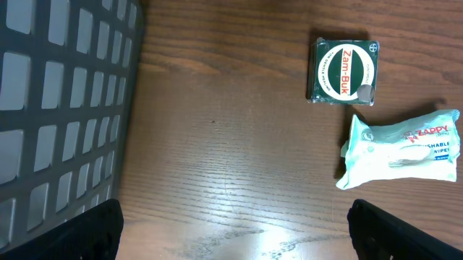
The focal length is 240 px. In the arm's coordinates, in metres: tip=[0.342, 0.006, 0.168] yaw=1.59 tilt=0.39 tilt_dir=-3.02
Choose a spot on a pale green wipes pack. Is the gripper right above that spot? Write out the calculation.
Pale green wipes pack: pixel (410, 148)
Where the gripper would land: (239, 149)
Offset right in the picture ~ 0.165 m
Offset up in the picture ~ 0.008 m
Picture right, in the arm's axes = (cos(yaw), sin(yaw)) = (cos(1.59), sin(1.59)) = (-0.019, 1.000)
Picture up, in the arm's axes = (-sin(yaw), cos(yaw)) = (-1.000, -0.019)
Move = offset right * picture right + offset up * picture up = 0.165 * (-0.019, 1.000) + 0.008 * (-1.000, -0.019) = (-0.011, 0.165) m
New position = tip + move = (0.342, 0.006) + (-0.011, 0.165) = (0.331, 0.171) m
Distance to move = sqrt((-0.011)**2 + 0.165**2) = 0.165 m
Lined up (within 0.02 m)? 0.165 >= 0.02, so no
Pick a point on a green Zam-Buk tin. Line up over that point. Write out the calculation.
Green Zam-Buk tin: pixel (343, 64)
Where the gripper would land: (239, 149)
Offset right in the picture ~ 0.103 m
Offset up in the picture ~ 0.090 m
Picture right, in the arm's axes = (cos(yaw), sin(yaw)) = (cos(1.59), sin(1.59)) = (-0.019, 1.000)
Picture up, in the arm's axes = (-sin(yaw), cos(yaw)) = (-1.000, -0.019)
Move = offset right * picture right + offset up * picture up = 0.103 * (-0.019, 1.000) + 0.090 * (-1.000, -0.019) = (-0.092, 0.101) m
New position = tip + move = (0.342, 0.006) + (-0.092, 0.101) = (0.250, 0.107) m
Distance to move = sqrt((-0.092)**2 + 0.101**2) = 0.137 m
Lined up before the move (within 0.02 m)? 0.137 >= 0.02, so no
